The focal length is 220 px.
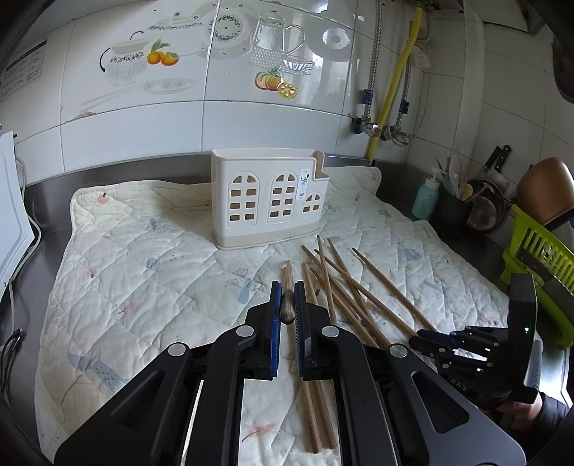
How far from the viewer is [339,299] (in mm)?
266

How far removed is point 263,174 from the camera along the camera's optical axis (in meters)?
0.29

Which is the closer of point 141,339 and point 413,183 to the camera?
point 141,339

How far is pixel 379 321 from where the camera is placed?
0.799 feet

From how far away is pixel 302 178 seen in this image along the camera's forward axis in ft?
1.08

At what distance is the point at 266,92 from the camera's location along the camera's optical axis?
0.39 metres

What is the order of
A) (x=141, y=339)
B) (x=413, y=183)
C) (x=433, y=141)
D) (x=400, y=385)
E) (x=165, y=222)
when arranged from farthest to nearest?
1. (x=413, y=183)
2. (x=433, y=141)
3. (x=165, y=222)
4. (x=141, y=339)
5. (x=400, y=385)

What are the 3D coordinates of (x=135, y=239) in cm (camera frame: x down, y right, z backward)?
(1.3, -26.0, -30.9)

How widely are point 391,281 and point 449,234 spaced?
0.35 meters

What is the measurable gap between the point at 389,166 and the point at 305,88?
1.184 feet

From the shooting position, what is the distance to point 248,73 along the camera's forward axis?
0.35 m

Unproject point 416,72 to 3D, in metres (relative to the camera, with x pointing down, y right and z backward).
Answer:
(-0.528, 0.421, -0.494)

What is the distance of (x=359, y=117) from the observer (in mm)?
512

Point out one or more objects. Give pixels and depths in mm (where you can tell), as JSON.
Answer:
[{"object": "teal bottle", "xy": [425, 199], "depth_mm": 542}, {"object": "dark utensil pot", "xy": [454, 212], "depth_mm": 476}, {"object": "white utensil holder", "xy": [267, 203], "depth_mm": 322}, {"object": "green rack", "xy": [538, 258]}]

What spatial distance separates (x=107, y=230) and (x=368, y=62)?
28.31 inches

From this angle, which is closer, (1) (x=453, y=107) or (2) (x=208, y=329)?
(2) (x=208, y=329)

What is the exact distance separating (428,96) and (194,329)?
852mm

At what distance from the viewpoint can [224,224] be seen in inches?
12.26
